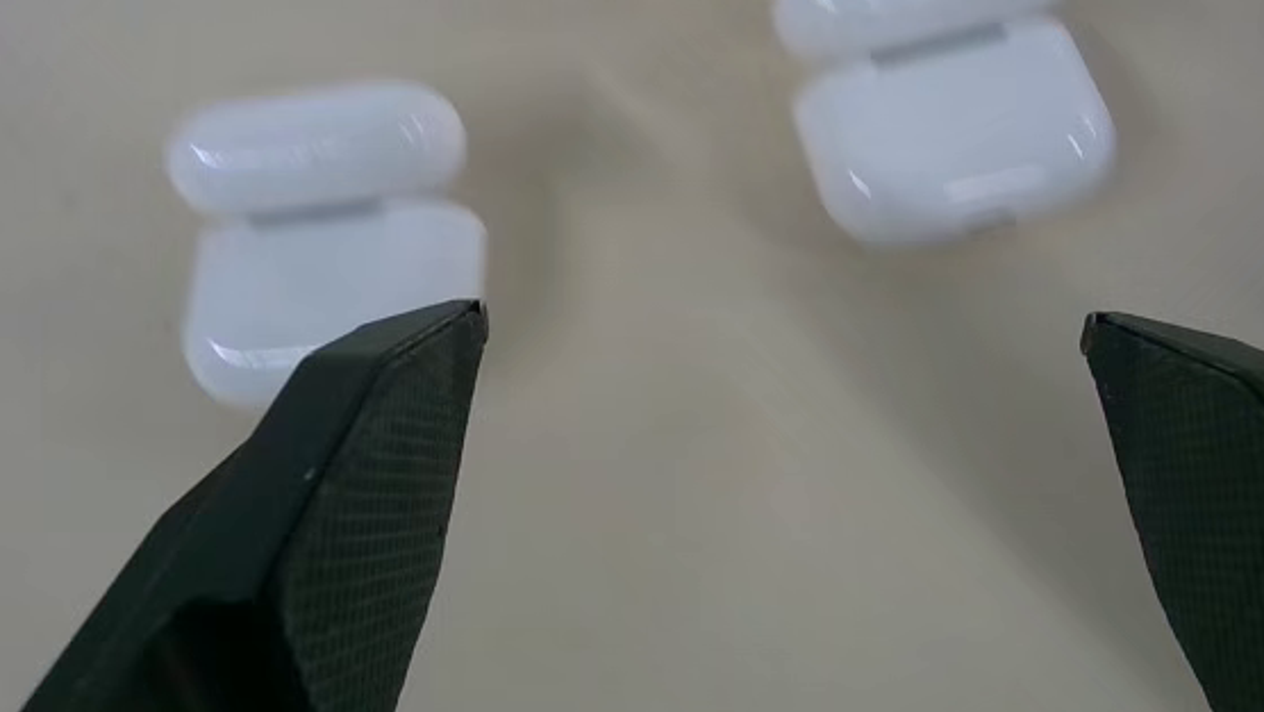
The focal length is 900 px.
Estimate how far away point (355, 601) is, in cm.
6.5
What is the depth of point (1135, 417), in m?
0.09
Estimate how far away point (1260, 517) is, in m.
0.07
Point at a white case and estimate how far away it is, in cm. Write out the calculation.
Pixel: (960, 119)
Opposite edges: (797, 116), (1074, 44)
Size in pixels = sqrt((1074 - 797)^2 + (116 - 44)^2) = 286 px
Real size ≈ 5.1 cm
Depth = focal length * real size / size in pixels = 900 * 5.1 / 286 = 16.0 cm
